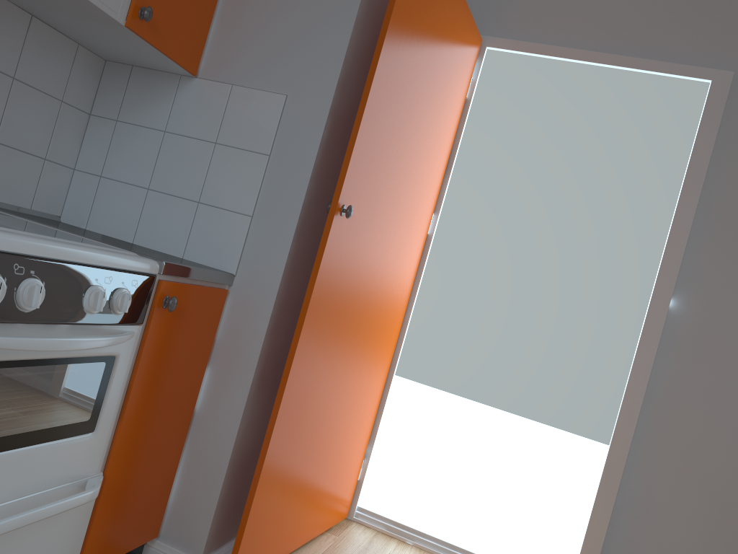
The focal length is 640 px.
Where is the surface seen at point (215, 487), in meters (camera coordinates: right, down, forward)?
(-0.39, 0.62, 1.83)

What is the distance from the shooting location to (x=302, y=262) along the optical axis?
1946mm

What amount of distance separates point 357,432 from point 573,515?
642 centimetres

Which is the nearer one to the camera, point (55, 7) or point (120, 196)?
point (55, 7)

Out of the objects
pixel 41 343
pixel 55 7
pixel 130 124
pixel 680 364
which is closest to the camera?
pixel 41 343

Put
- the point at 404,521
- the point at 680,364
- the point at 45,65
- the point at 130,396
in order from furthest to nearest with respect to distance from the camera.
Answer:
the point at 404,521, the point at 680,364, the point at 45,65, the point at 130,396

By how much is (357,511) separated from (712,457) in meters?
1.34

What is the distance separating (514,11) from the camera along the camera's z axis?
104 inches

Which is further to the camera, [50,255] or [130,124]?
[130,124]

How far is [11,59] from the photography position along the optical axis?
1770 mm

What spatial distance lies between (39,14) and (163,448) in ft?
4.10

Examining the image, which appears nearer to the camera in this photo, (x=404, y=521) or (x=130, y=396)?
(x=130, y=396)

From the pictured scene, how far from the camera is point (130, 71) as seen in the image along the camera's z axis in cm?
206

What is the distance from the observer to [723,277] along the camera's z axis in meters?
2.31

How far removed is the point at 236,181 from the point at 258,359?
20.9 inches

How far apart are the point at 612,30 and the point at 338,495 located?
6.86ft

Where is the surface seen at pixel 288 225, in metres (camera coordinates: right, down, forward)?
(-0.18, -0.13, 1.84)

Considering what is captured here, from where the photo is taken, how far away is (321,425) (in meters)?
2.09

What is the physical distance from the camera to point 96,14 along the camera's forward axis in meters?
1.62

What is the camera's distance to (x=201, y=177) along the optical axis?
1.94m

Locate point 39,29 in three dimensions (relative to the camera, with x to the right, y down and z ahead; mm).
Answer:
(-889, -688, 1828)

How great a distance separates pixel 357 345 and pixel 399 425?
8.22 metres

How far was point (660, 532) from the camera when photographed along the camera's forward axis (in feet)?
7.52
